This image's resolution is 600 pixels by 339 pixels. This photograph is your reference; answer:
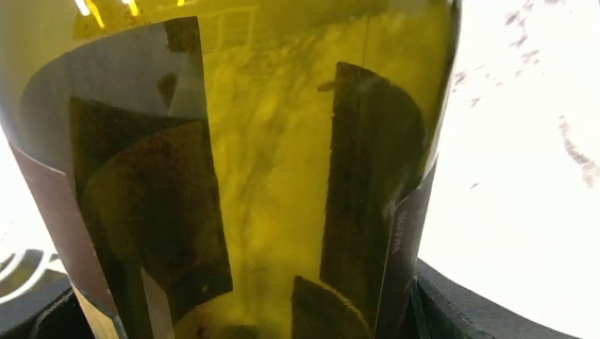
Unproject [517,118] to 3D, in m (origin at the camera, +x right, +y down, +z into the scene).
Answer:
(0.198, -0.046, 0.430)

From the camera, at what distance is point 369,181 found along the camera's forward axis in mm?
63

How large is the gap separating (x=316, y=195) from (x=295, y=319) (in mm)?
21

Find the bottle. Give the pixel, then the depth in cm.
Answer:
(250, 148), 5.5 cm

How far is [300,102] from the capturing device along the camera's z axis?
0.177 ft

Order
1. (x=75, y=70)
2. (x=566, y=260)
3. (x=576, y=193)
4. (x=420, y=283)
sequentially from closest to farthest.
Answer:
(x=75, y=70)
(x=420, y=283)
(x=566, y=260)
(x=576, y=193)

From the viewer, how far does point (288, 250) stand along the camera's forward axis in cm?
6.2

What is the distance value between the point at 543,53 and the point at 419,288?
0.447 metres

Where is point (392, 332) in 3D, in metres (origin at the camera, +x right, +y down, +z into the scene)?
(0.017, 0.030, 0.085)

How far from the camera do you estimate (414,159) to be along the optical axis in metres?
0.066

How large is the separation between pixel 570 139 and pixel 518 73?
0.320 ft

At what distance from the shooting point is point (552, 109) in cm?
42.2

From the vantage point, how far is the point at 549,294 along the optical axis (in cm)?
32.2

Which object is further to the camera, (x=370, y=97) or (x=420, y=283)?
(x=420, y=283)

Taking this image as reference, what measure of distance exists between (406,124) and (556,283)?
1.059ft

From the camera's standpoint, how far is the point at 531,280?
1.092 feet

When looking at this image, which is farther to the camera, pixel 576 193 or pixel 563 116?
pixel 563 116

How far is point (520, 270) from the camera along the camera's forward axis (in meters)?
0.340
